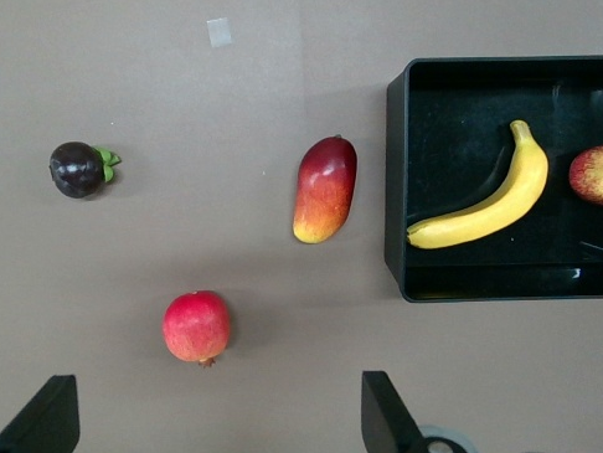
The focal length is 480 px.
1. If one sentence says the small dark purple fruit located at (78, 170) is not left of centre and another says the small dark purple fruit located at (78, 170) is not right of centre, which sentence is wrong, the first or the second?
the first
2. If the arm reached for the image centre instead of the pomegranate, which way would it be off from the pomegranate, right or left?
right
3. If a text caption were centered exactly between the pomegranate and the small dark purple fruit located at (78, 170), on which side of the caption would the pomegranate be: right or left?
right
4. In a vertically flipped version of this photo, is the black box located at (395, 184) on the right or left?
right
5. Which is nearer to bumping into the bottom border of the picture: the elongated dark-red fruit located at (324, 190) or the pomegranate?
the pomegranate
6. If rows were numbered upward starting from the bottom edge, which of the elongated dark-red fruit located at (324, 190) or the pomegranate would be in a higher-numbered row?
the elongated dark-red fruit
